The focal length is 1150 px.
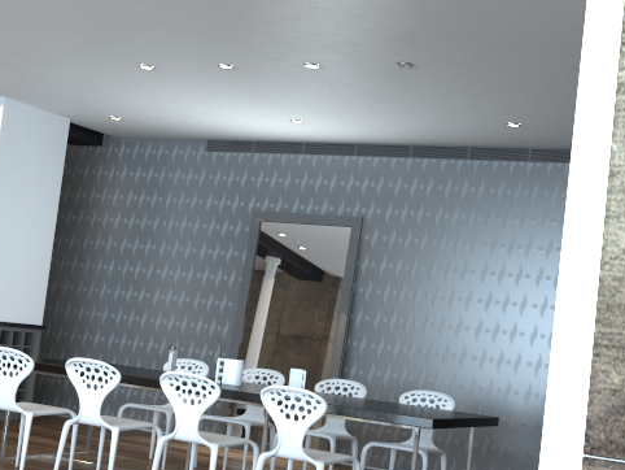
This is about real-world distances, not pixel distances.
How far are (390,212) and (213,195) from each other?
78.1 inches

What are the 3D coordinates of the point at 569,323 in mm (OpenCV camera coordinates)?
(546, 188, 2430)

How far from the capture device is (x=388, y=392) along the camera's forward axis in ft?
34.4

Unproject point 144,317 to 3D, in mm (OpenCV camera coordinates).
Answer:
(-1722, 844, 11838)

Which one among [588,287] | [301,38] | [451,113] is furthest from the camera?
[451,113]

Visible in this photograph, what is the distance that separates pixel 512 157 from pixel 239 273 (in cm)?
296

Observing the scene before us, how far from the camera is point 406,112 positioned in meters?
9.24

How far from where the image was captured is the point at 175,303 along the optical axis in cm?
1169

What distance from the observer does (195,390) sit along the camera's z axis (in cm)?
686

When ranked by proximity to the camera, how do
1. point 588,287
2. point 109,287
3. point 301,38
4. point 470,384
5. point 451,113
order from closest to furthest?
point 588,287
point 301,38
point 451,113
point 470,384
point 109,287

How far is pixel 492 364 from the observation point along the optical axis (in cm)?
1005

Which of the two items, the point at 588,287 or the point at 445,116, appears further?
the point at 445,116

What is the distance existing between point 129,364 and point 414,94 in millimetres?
4846

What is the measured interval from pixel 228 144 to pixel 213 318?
5.90 feet

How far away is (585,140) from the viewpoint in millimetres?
2470

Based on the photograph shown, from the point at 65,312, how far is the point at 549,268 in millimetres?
5292

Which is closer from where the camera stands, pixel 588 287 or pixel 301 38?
pixel 588 287

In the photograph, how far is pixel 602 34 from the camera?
97.5 inches

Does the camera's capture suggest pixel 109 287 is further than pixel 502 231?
Yes

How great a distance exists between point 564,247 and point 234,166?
9208 millimetres

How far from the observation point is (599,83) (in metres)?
2.46

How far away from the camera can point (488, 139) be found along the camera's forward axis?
9.99m

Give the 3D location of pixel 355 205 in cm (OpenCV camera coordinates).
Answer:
(41, -28, 1088)
